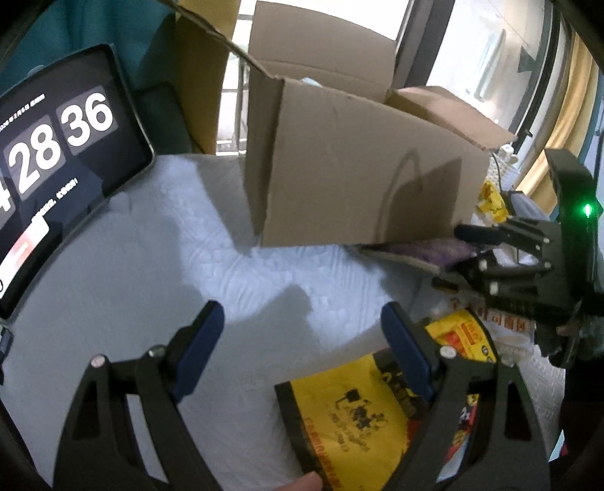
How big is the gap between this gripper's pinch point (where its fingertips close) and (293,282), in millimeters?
48

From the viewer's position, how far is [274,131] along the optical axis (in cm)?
11.8

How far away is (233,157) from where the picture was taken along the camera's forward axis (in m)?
0.281

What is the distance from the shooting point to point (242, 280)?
0.550 feet

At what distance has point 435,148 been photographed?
16.1 centimetres

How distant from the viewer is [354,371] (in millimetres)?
123

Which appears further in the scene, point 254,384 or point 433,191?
point 433,191

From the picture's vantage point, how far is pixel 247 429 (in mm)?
100

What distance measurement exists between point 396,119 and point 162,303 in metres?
0.207

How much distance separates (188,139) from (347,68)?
0.272 m

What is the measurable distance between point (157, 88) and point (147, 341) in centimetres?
27.4

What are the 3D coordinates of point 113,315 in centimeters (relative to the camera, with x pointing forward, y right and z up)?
(11.7, -13.1, -4.8)

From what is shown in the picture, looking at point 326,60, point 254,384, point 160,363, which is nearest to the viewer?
point 160,363

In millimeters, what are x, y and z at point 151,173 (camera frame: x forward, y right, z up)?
(220, -173, 84)

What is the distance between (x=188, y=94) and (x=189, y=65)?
4.1 centimetres

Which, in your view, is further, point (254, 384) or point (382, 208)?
point (382, 208)

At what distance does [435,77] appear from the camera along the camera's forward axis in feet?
4.572

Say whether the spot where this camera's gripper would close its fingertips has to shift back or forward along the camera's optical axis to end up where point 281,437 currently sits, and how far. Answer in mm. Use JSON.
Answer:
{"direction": "back", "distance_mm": 29}

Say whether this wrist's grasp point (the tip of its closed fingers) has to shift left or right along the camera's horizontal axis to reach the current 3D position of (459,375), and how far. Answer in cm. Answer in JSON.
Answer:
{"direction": "right", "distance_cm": 5.5}

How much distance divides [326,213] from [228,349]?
11.2 cm

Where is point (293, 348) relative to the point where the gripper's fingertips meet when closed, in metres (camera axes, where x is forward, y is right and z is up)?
(0.012, -0.005, -0.033)

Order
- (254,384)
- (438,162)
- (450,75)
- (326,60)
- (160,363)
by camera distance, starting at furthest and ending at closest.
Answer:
(450,75), (326,60), (438,162), (254,384), (160,363)

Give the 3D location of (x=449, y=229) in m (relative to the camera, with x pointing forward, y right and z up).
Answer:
(0.228, 0.169, 0.018)

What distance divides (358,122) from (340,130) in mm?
14

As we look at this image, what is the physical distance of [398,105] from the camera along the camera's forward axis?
32.2 centimetres

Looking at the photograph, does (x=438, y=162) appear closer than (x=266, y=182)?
No

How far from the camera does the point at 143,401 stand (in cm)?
4.6
